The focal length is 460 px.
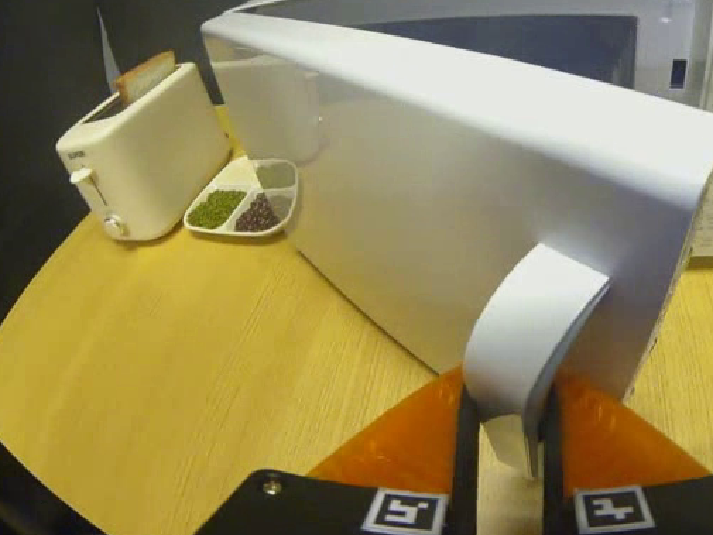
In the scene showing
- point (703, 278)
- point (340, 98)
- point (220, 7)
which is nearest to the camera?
point (340, 98)

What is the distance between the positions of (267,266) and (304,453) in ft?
0.702

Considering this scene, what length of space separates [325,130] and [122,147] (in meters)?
0.374

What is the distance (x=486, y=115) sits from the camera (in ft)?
0.335

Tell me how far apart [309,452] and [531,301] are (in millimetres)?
254

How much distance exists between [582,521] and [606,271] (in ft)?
0.220

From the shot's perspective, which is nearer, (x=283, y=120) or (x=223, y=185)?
(x=283, y=120)

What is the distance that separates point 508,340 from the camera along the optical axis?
0.353 feet

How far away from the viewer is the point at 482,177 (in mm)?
116

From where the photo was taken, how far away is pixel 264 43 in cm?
19.8

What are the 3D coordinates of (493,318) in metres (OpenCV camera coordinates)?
(0.033, 0.015, 0.110)

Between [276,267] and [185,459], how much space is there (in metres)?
0.225

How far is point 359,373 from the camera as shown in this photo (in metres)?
0.335

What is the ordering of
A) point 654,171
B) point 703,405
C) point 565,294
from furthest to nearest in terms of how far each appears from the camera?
point 703,405
point 565,294
point 654,171

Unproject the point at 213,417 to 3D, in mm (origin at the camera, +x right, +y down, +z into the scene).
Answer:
(-123, 138, 344)

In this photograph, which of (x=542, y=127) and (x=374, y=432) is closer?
(x=542, y=127)

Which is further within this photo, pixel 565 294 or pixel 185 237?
pixel 185 237

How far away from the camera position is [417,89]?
12.0 cm

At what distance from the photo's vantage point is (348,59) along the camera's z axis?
14.7 cm

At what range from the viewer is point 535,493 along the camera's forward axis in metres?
0.230

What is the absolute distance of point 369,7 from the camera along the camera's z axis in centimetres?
23.5

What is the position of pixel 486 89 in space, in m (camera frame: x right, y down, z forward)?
(0.032, -0.052, 0.107)

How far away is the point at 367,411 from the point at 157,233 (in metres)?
0.369
